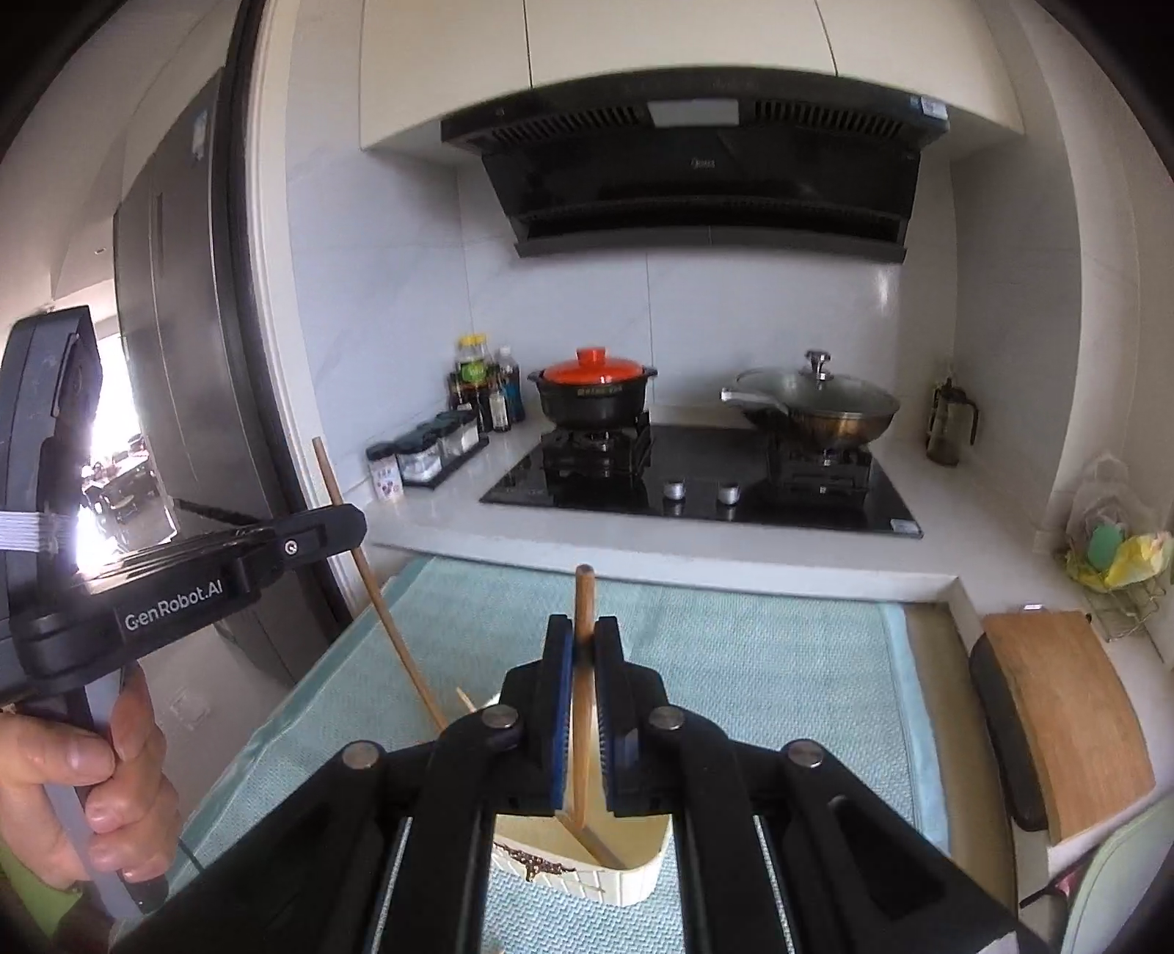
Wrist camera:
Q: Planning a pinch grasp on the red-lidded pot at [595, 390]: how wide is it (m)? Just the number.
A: 0.203
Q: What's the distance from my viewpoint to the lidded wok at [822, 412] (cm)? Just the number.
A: 61.6
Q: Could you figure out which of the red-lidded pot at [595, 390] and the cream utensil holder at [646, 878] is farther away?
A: red-lidded pot
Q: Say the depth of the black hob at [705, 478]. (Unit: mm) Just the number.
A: 799
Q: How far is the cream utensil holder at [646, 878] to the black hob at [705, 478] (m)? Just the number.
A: 0.675
